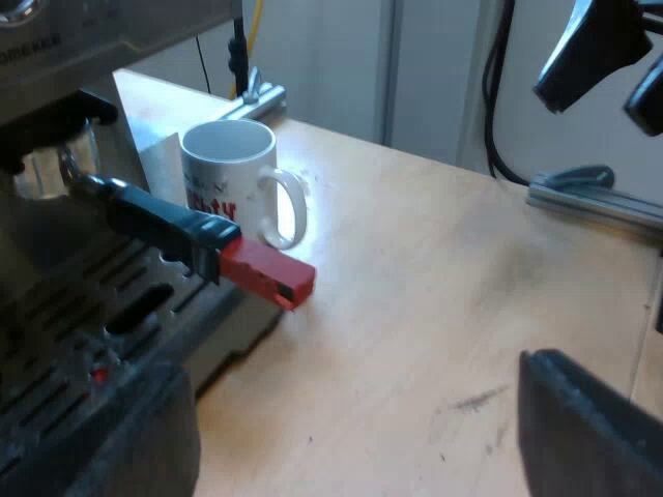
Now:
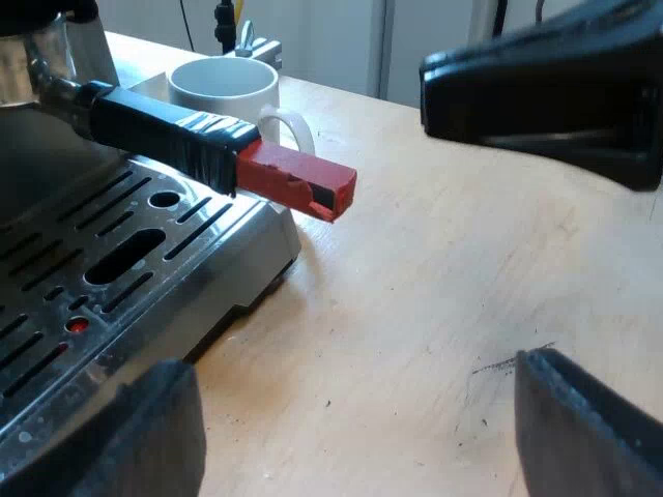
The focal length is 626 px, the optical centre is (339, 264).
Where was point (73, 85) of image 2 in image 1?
[95, 181]
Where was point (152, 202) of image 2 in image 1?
[163, 257]
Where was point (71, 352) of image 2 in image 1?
[94, 398]
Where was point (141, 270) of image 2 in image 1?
[152, 323]
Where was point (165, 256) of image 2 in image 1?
[172, 309]
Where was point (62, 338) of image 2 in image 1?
[87, 384]
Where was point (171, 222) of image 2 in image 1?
[179, 276]
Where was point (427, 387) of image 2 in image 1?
[396, 425]
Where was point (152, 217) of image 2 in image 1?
[163, 273]
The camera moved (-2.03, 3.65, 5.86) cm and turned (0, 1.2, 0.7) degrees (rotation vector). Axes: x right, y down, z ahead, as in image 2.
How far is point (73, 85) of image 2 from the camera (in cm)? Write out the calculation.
Match in image 1: (95, 181)
Lens distortion: small
With the camera's turn undone = (95, 181) rotated by (0, -1.2, -0.7) degrees = (79, 183)
Parallax in y = 183 - 85 = 98 px
Pixels from centre = 183 - 264 = -81 px
Depth = (focal length * move down - pixels from centre * move ahead) / parallax = (626 * 3.65 - (-81) * 5.86) / 98 = (2284.9 - (-474.66)) / 98 = 2759.56 / 98 = 28.2 cm
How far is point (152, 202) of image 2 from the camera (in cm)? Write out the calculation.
Match in image 1: (163, 257)
Lens distortion: small
With the camera's turn undone = (163, 257) rotated by (0, -1.2, -0.7) degrees = (149, 259)
Parallax in y = 259 - 202 = 57 px
Pixels from centre = 259 - 264 = -5 px
Depth = (focal length * move down - pixels from centre * move ahead) / parallax = (626 * 3.65 - (-5) * 5.86) / 57 = (2284.9 - (-29.3)) / 57 = 2314.2 / 57 = 40.6 cm
